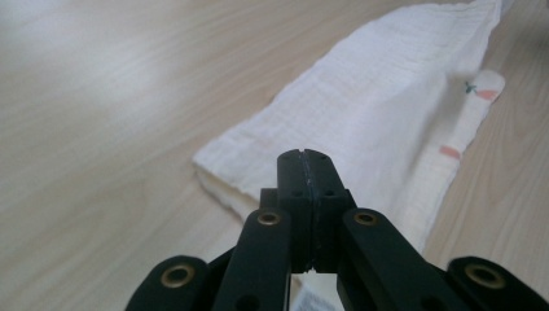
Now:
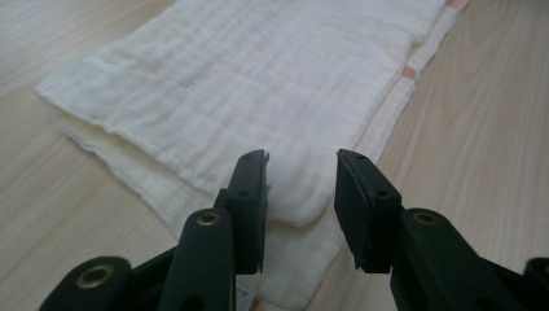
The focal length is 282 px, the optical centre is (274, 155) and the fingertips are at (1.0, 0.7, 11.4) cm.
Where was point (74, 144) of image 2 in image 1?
[216, 200]
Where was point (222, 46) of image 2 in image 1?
[311, 129]
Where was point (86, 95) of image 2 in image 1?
[226, 165]
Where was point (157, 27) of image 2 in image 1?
[267, 115]
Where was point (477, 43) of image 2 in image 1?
[519, 137]
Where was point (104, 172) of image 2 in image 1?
[239, 222]
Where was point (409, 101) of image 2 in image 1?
[456, 177]
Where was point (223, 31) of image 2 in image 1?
[311, 119]
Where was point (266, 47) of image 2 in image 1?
[341, 131]
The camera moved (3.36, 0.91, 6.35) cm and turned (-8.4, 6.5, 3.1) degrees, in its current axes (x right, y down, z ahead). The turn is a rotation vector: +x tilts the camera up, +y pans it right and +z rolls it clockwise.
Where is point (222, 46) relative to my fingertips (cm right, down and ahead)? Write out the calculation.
Match in image 1: (311, 129)
Lens distortion: small
Without the rotation = (311, 129) rotated by (8.4, -6.5, -3.1) degrees = (277, 86)
Parallax in x = 277 − 222 = 55 px
Pixels from centre = 277 − 274 = 3 px
Depth = (focal length × move right − pixels from centre × move ahead) ÷ parallax = (282 × 3.36 − 3 × 6.35) ÷ 55 = (947.52 − 19.05) ÷ 55 = 928.47 ÷ 55 = 16.9 cm
Right of the camera = (x − centre x) × depth ÷ focal length = (222 − 274) × 16.9 ÷ 282 = -3.1 cm
Down from the camera = (y − centre y) × depth ÷ focal length = (46 − 155) × 16.9 ÷ 282 = -6.5 cm
Offset = (right, down, depth) − fingertips = (-3.1, -6.5, 16.9) − (1.0, 0.7, 11.4) = (-4.1, -7.2, 5.5) cm
If I closed now, would that point be between the fingertips? no
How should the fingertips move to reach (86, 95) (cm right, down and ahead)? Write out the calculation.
Match in image 1: (226, 165)
Lens distortion: small
Without the rotation = (226, 165) rotated by (8.4, -6.5, -3.1) degrees = (191, 127)
Parallax in x = 191 − 86 = 105 px
Pixels from centre = 191 − 274 = -83 px
Depth = (focal length × move right − pixels from centre × move ahead) ÷ parallax = (282 × 3.36 − (-83) × 6.35) ÷ 105 = (947.52 − (-527.05)) ÷ 105 = 1474.57 ÷ 105 = 14.0 cm
Right of the camera = (x − centre x) × depth ÷ focal length = (86 − 274) × 14.0 ÷ 282 = -9.3 cm
Down from the camera = (y − centre y) × depth ÷ focal length = (95 − 155) × 14.0 ÷ 282 = -3.0 cm
Offset = (right, down, depth) − fingertips = (-9.3, -3.0, 14.0) − (1.0, 0.7, 11.4) = (-10.3, -3.7, 2.6) cm
If I closed now, would that point be between the fingertips? no
